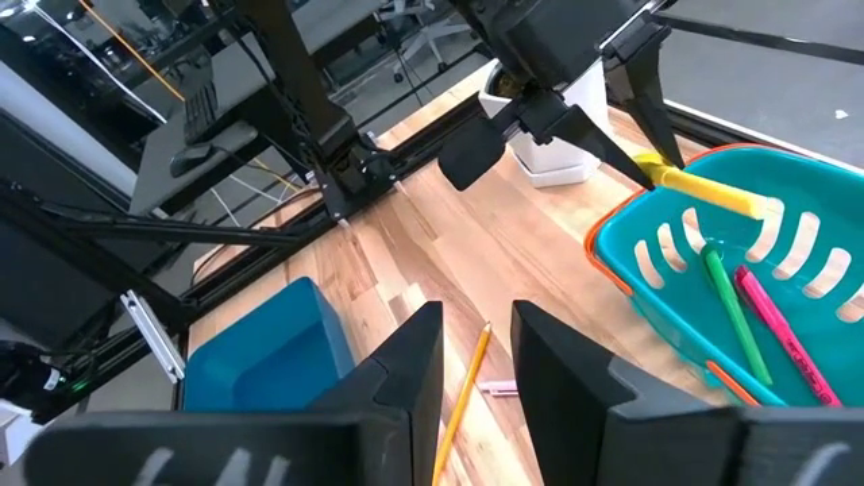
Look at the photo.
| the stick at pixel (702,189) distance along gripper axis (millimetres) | 151 |
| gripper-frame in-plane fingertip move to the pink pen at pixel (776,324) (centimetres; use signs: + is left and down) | -25.2, 12.3 |
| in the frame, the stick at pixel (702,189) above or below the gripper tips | above |
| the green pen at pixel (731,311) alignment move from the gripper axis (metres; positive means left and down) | -0.231, 0.124 |
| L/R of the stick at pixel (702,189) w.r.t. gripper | right |
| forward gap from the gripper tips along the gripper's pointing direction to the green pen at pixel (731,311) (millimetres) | 223 |
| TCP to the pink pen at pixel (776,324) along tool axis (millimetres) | 199 |
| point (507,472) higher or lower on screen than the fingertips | lower |
